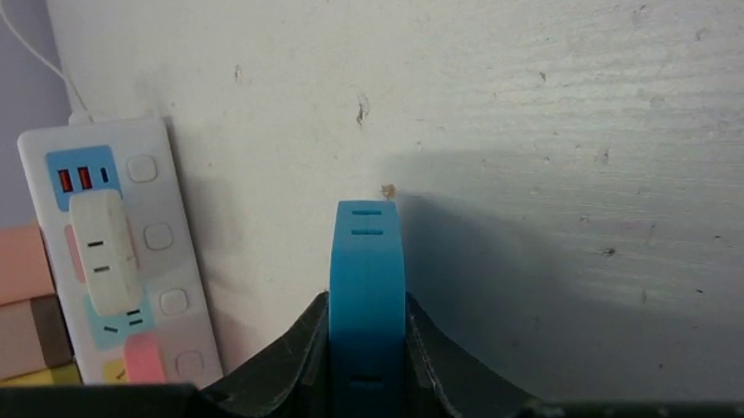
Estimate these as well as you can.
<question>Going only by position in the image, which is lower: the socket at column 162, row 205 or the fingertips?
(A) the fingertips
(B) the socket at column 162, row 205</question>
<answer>(A)</answer>
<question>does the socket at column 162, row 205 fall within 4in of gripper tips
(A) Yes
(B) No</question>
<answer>(B)</answer>
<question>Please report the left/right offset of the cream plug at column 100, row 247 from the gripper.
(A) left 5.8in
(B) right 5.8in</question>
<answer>(A)</answer>
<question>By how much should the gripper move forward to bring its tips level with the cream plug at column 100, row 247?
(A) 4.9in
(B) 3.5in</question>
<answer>(B)</answer>
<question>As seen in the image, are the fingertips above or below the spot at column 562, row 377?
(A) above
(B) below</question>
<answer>(A)</answer>
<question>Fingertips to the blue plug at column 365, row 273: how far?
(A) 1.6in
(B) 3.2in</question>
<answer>(A)</answer>
